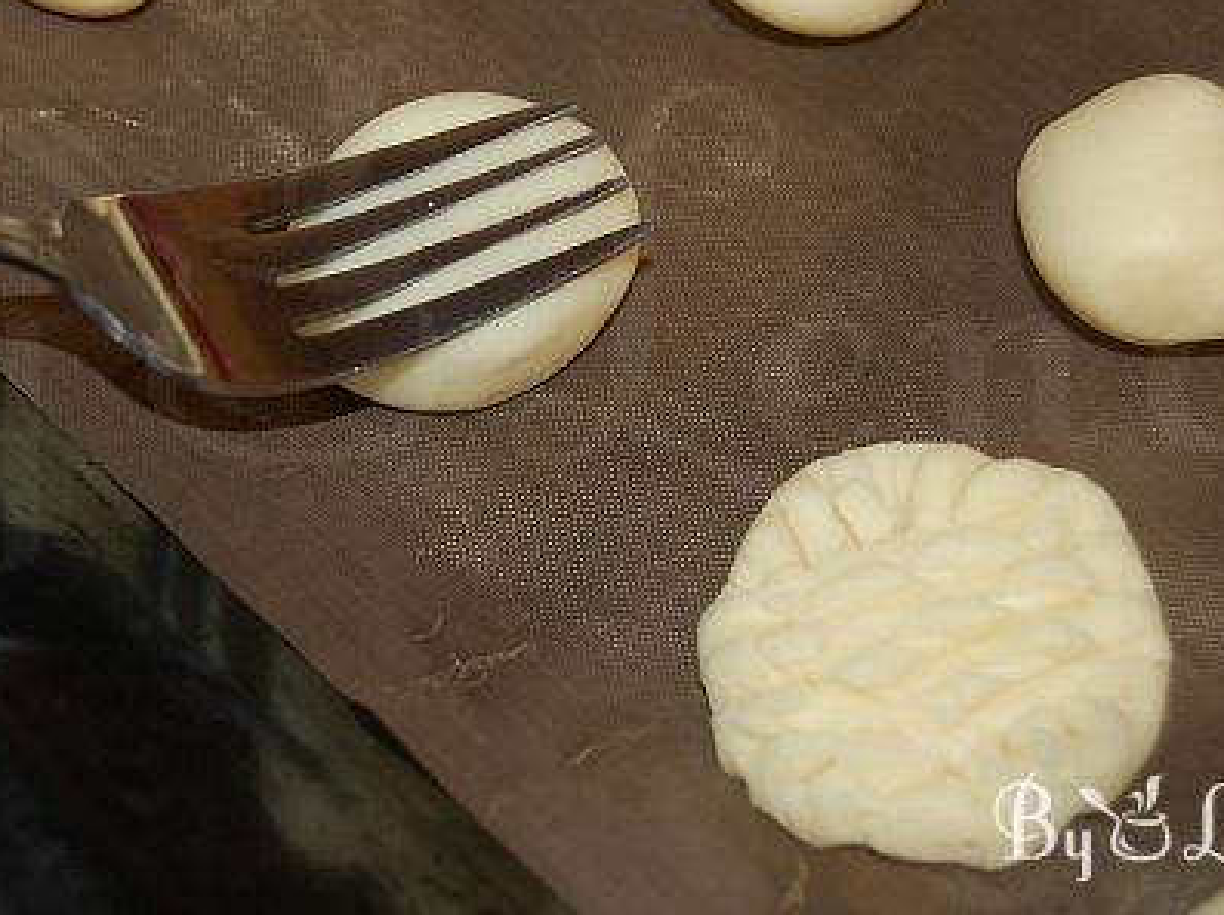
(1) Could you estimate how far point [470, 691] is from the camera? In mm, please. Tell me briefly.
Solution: I'd say 394 millimeters.
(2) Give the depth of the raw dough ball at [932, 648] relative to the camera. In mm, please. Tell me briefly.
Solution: Estimated at 386 millimeters.
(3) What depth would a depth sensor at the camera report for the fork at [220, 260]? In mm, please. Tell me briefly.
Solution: Looks like 387 millimeters.
